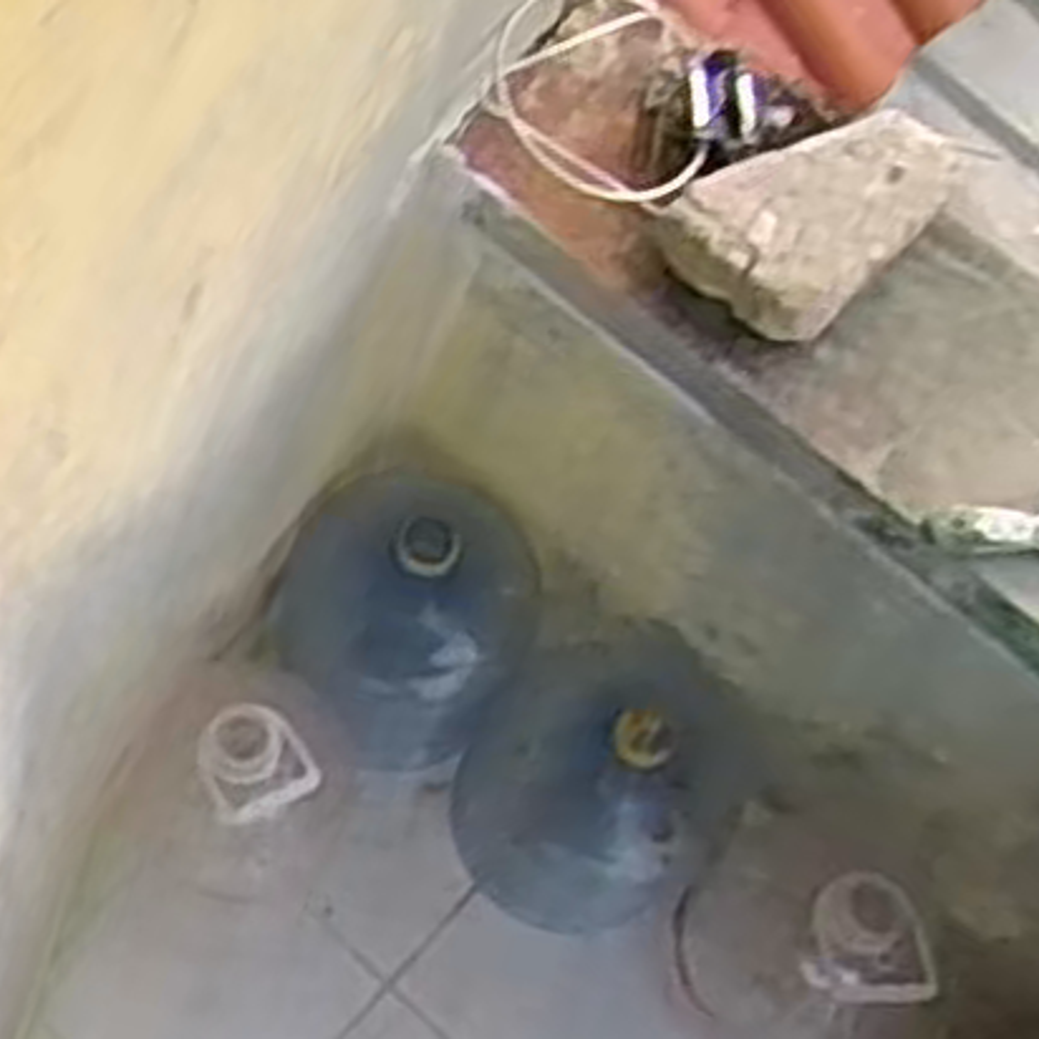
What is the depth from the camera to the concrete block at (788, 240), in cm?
137.1
